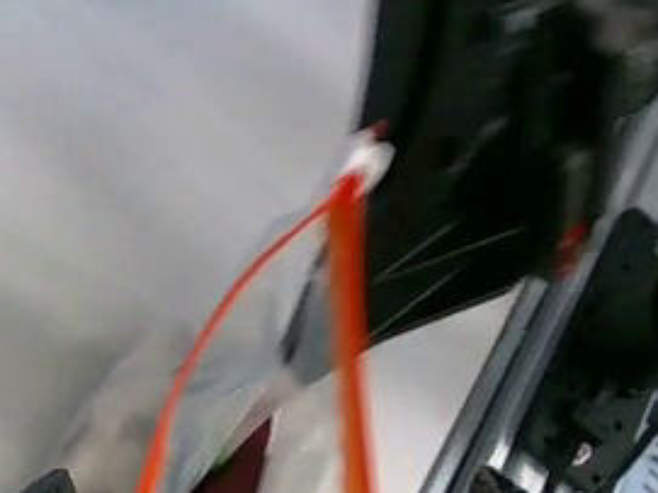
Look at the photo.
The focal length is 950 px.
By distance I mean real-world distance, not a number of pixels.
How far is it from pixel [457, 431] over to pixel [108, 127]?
about 25.5 cm
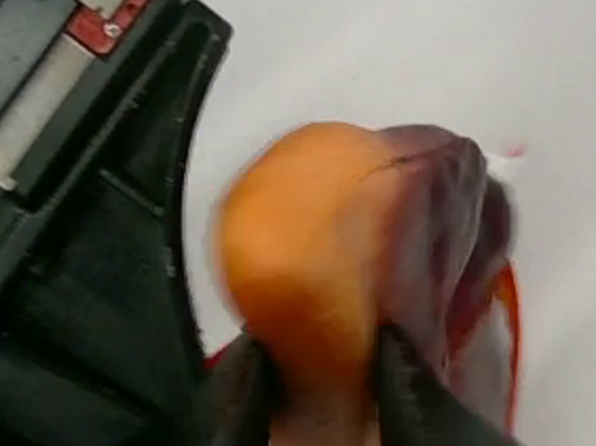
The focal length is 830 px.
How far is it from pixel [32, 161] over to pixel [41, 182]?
about 0.4 cm
